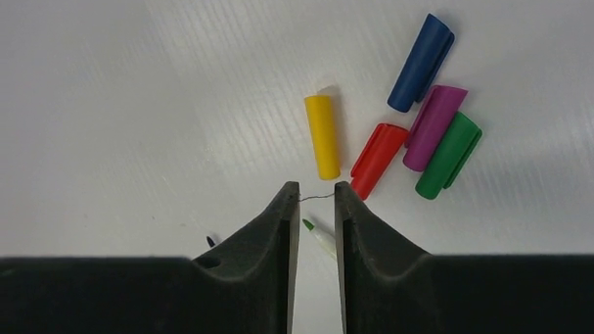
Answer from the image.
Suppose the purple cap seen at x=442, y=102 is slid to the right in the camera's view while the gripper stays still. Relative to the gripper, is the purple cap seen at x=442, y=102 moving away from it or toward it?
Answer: away from it
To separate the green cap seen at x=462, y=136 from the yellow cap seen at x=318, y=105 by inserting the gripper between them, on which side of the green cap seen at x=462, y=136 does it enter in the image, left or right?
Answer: left
